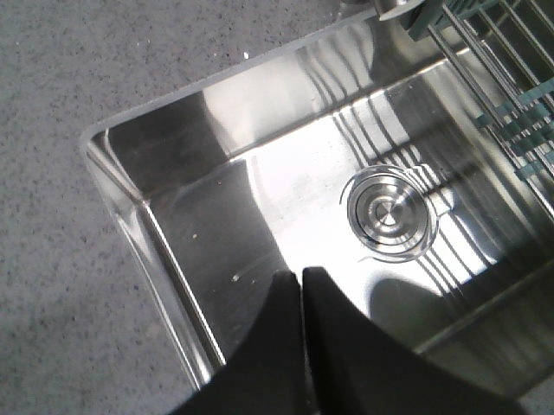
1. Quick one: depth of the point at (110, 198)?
Depth: 34cm.
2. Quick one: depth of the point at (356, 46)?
Depth: 45cm.
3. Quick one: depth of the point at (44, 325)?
Depth: 30cm.
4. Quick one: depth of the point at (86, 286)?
Depth: 31cm.
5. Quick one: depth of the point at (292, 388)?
Depth: 6cm.
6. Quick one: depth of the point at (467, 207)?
Depth: 57cm.
